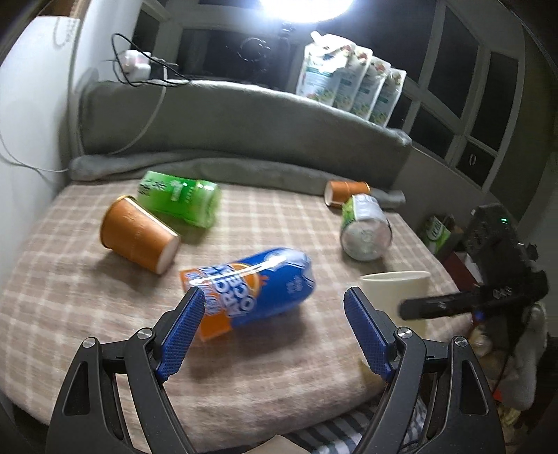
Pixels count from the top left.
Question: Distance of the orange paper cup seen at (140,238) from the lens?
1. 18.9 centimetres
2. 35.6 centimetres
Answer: 1

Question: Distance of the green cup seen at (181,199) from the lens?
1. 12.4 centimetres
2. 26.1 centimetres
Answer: 2

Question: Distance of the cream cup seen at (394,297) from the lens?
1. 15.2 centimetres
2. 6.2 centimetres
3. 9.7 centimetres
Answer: 1

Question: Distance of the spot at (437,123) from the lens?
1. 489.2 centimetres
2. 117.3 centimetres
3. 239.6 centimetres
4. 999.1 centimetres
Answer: 2

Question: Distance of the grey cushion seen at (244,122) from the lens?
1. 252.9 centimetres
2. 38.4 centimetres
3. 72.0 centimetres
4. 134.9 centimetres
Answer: 2

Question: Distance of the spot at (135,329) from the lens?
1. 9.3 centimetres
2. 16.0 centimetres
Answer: 2

